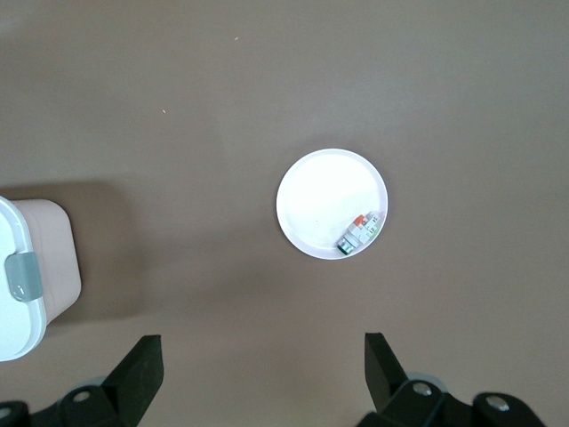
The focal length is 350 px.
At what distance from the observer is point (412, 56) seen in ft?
1.81

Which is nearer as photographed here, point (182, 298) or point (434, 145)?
point (434, 145)

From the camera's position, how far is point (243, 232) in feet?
1.96

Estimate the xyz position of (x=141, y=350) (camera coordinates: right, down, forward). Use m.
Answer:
(-0.056, 0.053, 0.133)

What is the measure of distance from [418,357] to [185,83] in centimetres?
63.0

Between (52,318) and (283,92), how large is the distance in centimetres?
50.7

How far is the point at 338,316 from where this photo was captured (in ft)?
2.02

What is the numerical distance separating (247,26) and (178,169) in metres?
0.26

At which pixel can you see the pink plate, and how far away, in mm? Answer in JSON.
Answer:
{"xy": [316, 191], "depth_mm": 584}

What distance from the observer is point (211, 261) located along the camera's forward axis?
1.987 feet

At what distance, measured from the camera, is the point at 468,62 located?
552mm

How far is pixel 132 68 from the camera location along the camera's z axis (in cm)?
56.2

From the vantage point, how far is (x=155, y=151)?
58.1 cm

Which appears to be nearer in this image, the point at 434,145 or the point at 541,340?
the point at 434,145

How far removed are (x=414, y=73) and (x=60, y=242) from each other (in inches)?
25.02

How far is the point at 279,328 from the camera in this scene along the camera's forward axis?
0.62 meters

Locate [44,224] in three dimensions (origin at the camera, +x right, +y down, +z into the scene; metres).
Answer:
(-0.365, 0.015, 0.513)
